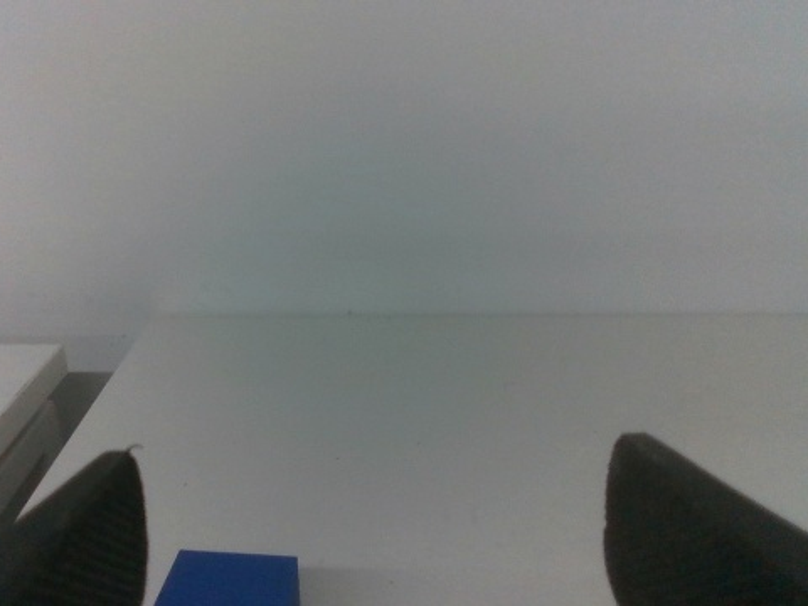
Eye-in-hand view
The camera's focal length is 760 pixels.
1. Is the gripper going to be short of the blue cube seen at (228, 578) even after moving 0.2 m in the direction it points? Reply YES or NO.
NO.
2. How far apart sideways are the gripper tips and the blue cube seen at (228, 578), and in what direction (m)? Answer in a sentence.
The arm's lateral step to align the jaws with the blue cube seen at (228, 578) is 0.053 m left.
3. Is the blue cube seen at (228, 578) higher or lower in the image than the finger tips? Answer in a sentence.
In the image, the blue cube seen at (228, 578) appears lower than the finger tips.
